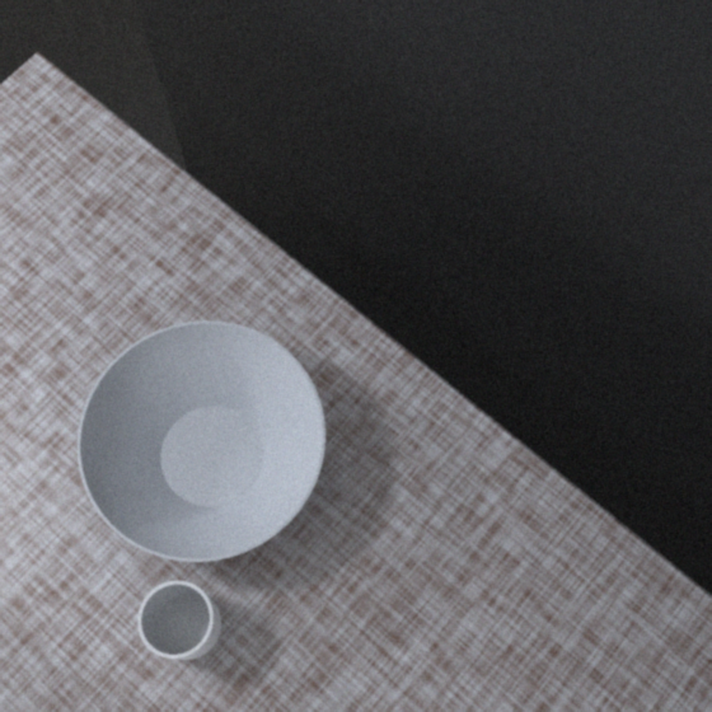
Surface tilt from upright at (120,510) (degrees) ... 36°
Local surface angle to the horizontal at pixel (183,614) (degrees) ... 0°
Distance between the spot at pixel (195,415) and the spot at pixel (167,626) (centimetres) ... 12.5 cm
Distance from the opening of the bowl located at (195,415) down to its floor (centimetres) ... 4.6 cm
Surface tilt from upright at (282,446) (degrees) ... 43°
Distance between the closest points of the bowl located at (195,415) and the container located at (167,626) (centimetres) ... 1.1 cm
